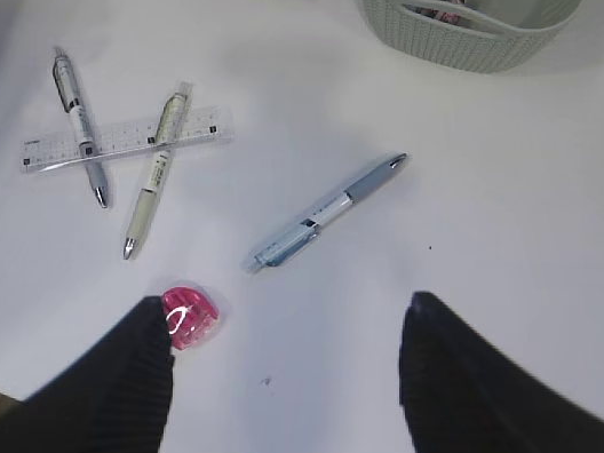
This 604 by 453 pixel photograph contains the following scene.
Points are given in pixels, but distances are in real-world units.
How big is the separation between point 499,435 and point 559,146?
40.0cm

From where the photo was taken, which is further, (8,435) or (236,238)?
(236,238)

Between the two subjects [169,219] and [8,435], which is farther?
[169,219]

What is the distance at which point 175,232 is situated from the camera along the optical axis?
0.43 m

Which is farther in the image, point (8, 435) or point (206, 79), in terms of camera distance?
point (206, 79)

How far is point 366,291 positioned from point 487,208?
10.9 centimetres

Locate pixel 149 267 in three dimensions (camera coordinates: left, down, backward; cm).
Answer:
(11.7, 3.1, -42.9)

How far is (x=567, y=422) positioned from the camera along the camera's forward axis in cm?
7.5

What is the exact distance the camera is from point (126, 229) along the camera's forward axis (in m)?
0.43

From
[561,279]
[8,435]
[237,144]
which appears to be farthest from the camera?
[237,144]

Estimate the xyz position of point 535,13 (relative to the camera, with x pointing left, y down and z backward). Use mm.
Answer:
(-184, -168, -441)

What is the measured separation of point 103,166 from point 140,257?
0.268 feet

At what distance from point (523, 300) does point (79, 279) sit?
327mm

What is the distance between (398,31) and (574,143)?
15.6 centimetres

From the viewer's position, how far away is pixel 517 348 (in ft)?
1.31

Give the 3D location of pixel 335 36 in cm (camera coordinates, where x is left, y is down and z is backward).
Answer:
(-2.8, -15.7, -45.7)

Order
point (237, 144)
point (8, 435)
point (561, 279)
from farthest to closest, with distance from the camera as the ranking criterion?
point (237, 144)
point (561, 279)
point (8, 435)

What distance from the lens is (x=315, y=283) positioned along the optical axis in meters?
0.42

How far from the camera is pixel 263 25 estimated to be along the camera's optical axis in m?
0.46

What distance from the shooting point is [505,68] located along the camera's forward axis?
16.59 inches

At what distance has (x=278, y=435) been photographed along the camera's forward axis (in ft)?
1.31

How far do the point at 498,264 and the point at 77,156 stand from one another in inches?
13.06

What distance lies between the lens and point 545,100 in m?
0.43
